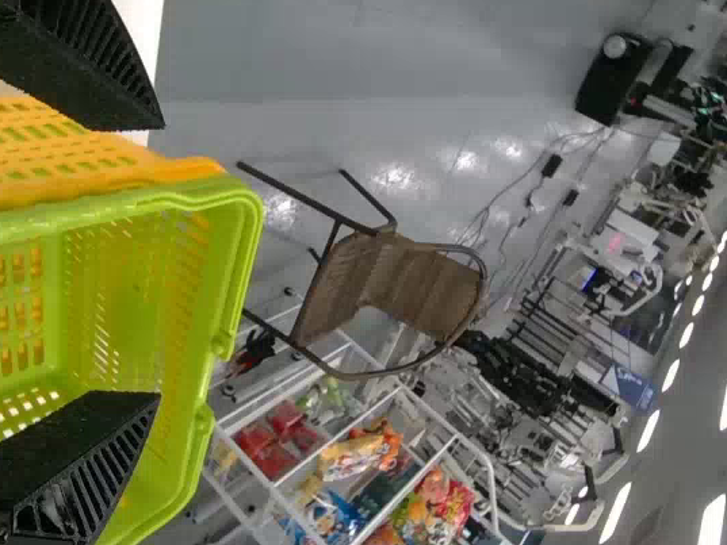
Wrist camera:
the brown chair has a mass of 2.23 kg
distance camera the point at (470,29)

2.25 m

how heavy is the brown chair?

the brown chair has a mass of 2.23 kg.

How much distance separates the camera from the green basket at pixel (121,307)?

0.43 m

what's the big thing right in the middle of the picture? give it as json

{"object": "chair"}

Can you estimate how far the point at (475,145) is from the point at (156,472)?

2.79 m

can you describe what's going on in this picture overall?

it's a tilted view of a big indoor room with a shiny grey floor, and black gripper fingers are next to some brightly coloured plastic baskets. there's a chair in the middle and a white wire rack holding colourful packages below it. lots of equipment and cables fill the background, with rows of lights along the right side.

The point at (156,472) or the point at (475,145), which one's closer?

the point at (156,472)

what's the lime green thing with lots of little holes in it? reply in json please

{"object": "plastic basket"}

